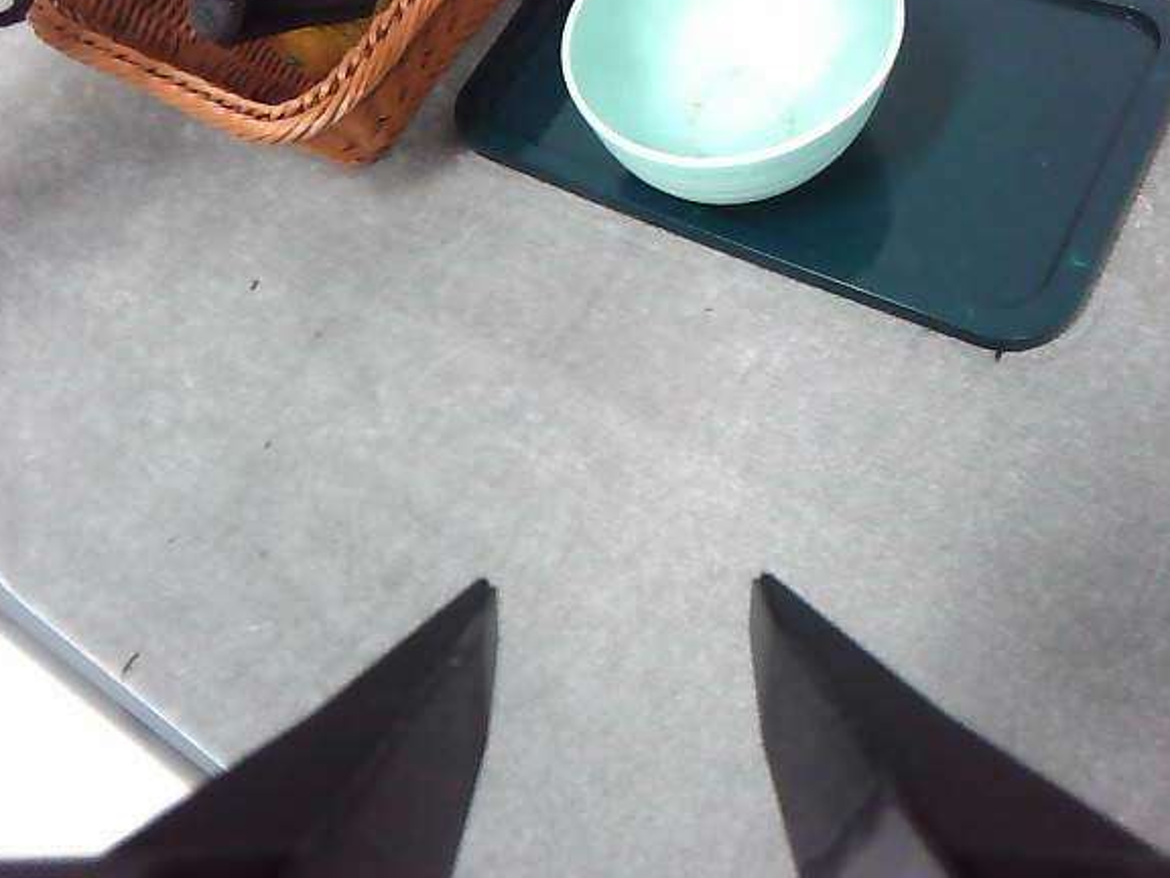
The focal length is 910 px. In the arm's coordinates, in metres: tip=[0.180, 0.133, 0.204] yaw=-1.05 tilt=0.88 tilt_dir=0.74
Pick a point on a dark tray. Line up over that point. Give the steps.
Dark tray: pixel (965, 218)
Where the gripper would land: (769, 757)
Error right in the picture ≈ 0.085 m
Error up in the picture ≈ 0.183 m
Picture right, in the arm's axes = (cos(yaw), sin(yaw)) = (cos(-1.05), sin(-1.05)) = (0.498, -0.867)
Picture up, in the arm's axes = (-sin(yaw), cos(yaw)) = (0.867, 0.498)
Move = error right × picture right + error up × picture up = 0.085 × (0.498, -0.867) + 0.183 × (0.867, 0.498) = (0.201, 0.017) m
Goal = tip + move = (0.180, 0.133) + (0.201, 0.017) = (0.381, 0.150) m
Distance to move = √(0.201² + 0.017²) = 0.202 m
Lined up to begin with (within 0.02 m)? 0.202 ≥ 0.02, so no
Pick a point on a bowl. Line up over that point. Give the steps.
Bowl: pixel (732, 43)
Where the gripper would land: (769, 757)
Error right in the picture ≈ 0.006 m, ignoring height (the point only appears left of the landing spot because of the viewpoint)
Error up in the picture ≈ 0.270 m
Picture right, in the arm's axes = (cos(yaw), sin(yaw)) = (cos(-1.05), sin(-1.05)) = (0.498, -0.867)
Picture up, in the arm's axes = (-sin(yaw), cos(yaw)) = (0.867, 0.498)
Move = error right × picture right + error up × picture up = 0.006 × (0.498, -0.867) + 0.270 × (0.867, 0.498) = (0.237, 0.129) m
Goal = tip + move = (0.180, 0.133) + (0.237, 0.129) = (0.417, 0.262) m
Distance to move = √(0.237² + 0.129²) = 0.270 m
Lined up to begin with (within 0.02 m)? 0.270 ≥ 0.02, so no
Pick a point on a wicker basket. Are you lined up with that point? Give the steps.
Wicker basket: pixel (240, 100)
Where the gripper would land: (769, 757)
Error right in the picture ≈ -0.176 m
Error up in the picture ≈ 0.229 m
Picture right, in the arm's axes = (cos(yaw), sin(yaw)) = (cos(-1.05), sin(-1.05)) = (0.498, -0.867)
Picture up, in the arm's axes = (-sin(yaw), cos(yaw)) = (0.867, 0.498)
Move = error right × picture right + error up × picture up = -0.176 × (0.498, -0.867) + 0.229 × (0.867, 0.498) = (0.111, 0.267) m
Goal = tip + move = (0.180, 0.133) + (0.111, 0.267) = (0.291, 0.400) m
Distance to move = √(0.111² + 0.267²) = 0.289 m
Lined up (within 0.02 m)? 0.289 ≥ 0.02, so no
